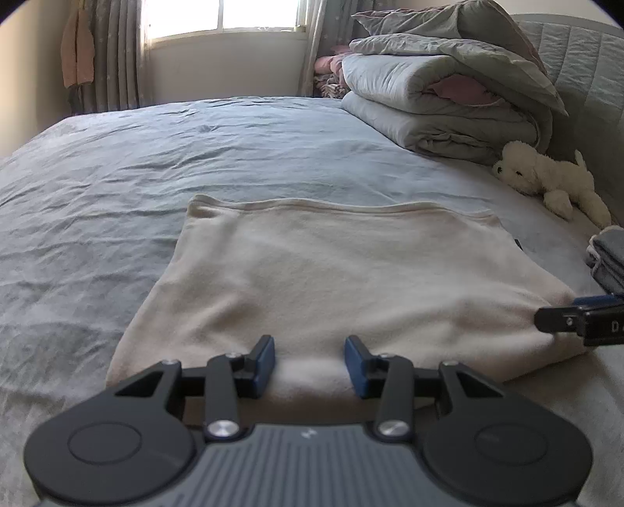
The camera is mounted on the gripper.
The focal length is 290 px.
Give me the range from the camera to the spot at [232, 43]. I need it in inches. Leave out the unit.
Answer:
65.3
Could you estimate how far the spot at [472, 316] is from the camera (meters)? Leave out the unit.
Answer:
0.167
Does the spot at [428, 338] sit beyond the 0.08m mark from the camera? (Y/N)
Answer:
Y.
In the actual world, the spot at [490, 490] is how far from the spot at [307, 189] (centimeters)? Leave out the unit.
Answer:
35.2
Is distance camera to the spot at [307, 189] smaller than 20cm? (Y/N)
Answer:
N.
